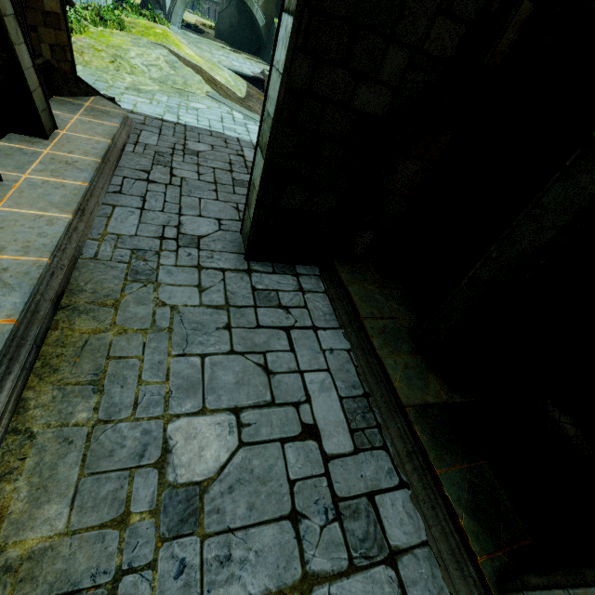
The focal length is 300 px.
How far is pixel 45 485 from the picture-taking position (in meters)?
2.69

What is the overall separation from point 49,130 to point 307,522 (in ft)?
28.7

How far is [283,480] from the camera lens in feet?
10.7

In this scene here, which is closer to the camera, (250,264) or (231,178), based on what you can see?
(250,264)

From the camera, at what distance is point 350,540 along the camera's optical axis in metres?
3.04

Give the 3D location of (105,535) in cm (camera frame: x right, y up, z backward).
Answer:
(-166, -206, -257)

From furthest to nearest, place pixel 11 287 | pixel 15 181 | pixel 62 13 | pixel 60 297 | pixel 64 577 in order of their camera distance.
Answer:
pixel 62 13 → pixel 15 181 → pixel 60 297 → pixel 11 287 → pixel 64 577

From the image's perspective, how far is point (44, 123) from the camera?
20.5 ft

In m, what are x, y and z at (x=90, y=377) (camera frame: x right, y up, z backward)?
(-2.40, -0.93, -3.45)

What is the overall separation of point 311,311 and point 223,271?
1749mm

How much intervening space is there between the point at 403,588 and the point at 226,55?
100ft

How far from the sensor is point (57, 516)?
8.43 ft

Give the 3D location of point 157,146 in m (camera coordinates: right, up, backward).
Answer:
(-3.89, 4.20, -8.27)

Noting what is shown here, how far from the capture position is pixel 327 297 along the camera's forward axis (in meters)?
5.69

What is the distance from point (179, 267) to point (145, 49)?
1438cm

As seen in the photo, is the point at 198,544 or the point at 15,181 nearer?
the point at 198,544

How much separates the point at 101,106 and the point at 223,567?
10832 mm

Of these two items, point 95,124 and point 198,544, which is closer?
point 198,544

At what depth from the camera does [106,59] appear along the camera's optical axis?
1219cm

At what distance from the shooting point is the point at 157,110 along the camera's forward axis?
1030cm

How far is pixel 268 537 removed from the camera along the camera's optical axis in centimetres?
288

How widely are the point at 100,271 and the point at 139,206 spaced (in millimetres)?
2079

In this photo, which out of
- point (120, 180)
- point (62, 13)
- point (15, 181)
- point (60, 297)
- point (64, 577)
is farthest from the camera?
point (62, 13)
